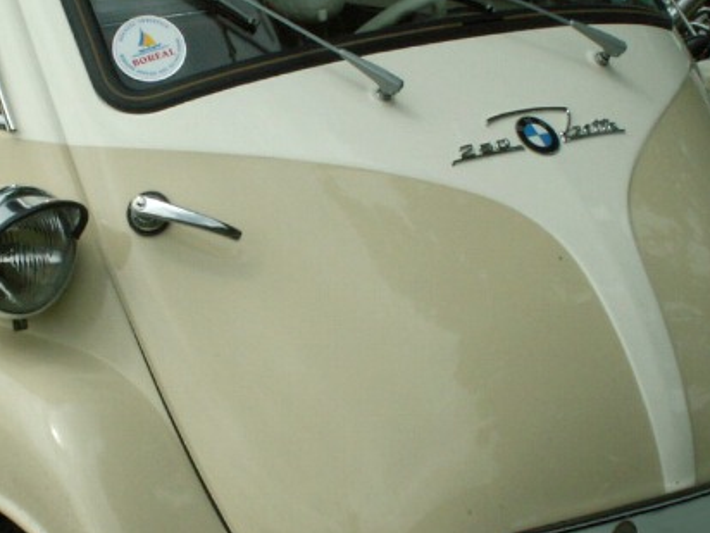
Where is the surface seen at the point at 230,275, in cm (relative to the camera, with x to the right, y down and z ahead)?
(-18, 1, 275)

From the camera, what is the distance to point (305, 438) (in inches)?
104

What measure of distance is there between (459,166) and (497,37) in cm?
38

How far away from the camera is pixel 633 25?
341 centimetres

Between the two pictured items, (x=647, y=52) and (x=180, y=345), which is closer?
(x=180, y=345)

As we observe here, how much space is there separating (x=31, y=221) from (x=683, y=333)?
95 centimetres

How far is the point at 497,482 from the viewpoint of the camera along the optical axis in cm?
265

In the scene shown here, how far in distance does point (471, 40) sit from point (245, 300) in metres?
0.68

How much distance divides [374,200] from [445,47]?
0.40 meters

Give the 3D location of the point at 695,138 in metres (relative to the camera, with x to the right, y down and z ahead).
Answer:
(0.56, -0.21, 3.22)

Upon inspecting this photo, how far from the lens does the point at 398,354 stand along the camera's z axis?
2702mm

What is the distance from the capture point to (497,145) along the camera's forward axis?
2.95m

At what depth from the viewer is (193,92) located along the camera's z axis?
114 inches

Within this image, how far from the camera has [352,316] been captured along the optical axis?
2.72 metres

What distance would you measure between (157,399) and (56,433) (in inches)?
6.2

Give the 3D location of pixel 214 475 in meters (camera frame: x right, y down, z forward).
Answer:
(-0.19, 0.29, 2.66)

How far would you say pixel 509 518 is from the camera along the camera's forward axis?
2640 mm

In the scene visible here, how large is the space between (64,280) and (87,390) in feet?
0.53

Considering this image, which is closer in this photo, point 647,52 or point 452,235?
point 452,235

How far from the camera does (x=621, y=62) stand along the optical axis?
129 inches
